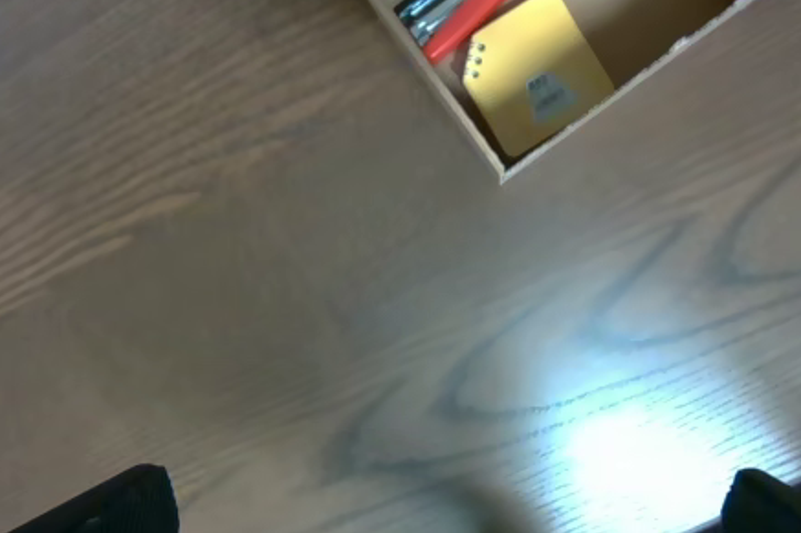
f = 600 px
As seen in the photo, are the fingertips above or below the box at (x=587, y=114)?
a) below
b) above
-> a)
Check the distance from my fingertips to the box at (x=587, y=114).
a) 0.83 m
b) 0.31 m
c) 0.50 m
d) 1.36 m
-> b)
